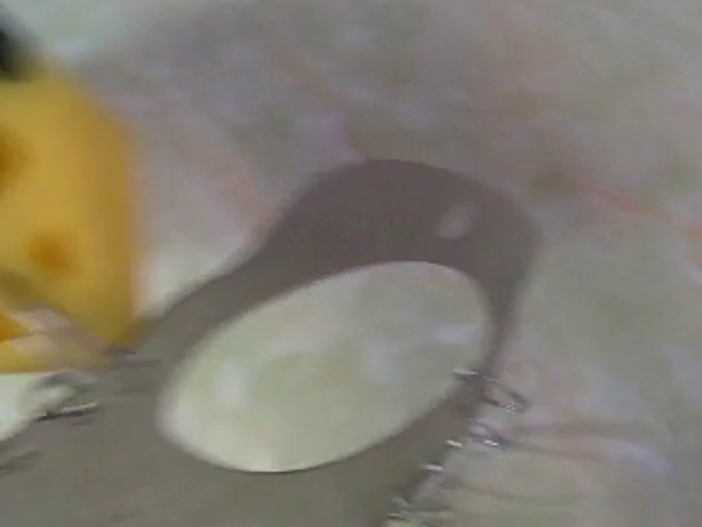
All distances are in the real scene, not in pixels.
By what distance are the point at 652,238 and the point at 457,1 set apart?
137mm

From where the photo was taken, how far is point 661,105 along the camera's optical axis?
0.318 m

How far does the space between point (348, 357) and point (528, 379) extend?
0.062 metres

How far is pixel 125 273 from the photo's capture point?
0.117 m

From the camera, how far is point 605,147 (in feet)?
1.033

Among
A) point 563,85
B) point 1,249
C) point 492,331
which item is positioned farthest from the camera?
point 563,85

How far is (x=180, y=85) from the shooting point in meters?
0.375

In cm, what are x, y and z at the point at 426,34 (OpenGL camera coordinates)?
(3.2, 9.4, -35.9)

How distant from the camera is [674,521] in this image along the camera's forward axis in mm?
249

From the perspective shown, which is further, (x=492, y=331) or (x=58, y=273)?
(x=492, y=331)

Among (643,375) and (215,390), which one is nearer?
(643,375)

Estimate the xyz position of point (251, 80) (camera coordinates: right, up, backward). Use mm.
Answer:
(-41, 76, -368)

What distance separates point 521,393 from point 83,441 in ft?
0.605

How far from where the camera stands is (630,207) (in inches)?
11.87

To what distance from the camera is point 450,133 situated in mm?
333

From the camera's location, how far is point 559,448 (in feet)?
0.878

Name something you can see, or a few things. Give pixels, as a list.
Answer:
- keyring [342,350]

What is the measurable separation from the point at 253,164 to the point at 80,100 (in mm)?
235
